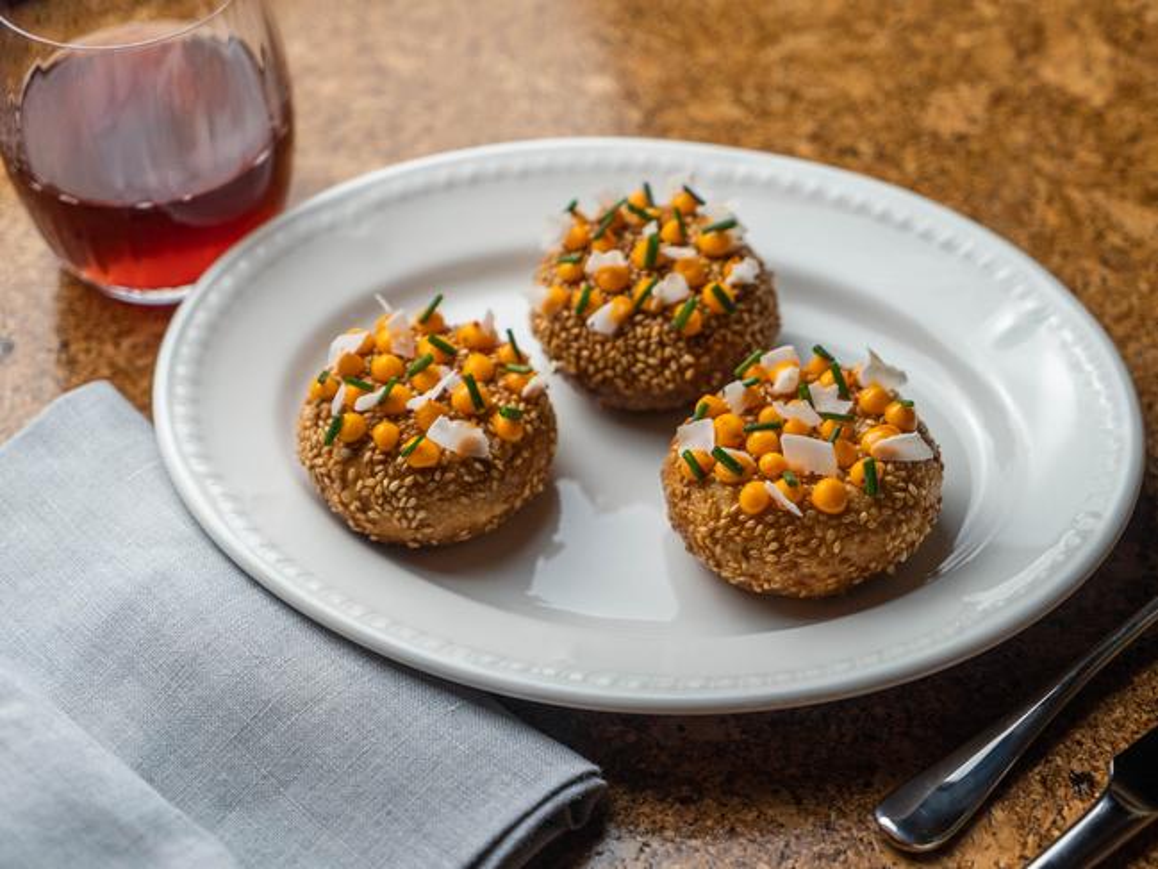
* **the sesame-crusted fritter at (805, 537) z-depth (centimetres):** 55
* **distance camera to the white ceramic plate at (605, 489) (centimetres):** 62
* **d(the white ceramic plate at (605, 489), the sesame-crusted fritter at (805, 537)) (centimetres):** 8
